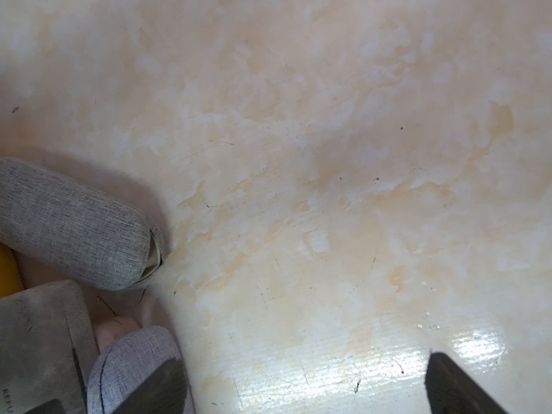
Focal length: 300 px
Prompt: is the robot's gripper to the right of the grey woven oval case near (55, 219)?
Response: yes

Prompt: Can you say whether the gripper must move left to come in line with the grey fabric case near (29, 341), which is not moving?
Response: yes

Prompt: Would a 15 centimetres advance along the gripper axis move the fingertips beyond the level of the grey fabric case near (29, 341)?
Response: yes

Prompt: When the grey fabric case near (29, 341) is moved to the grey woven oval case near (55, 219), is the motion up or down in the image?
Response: up

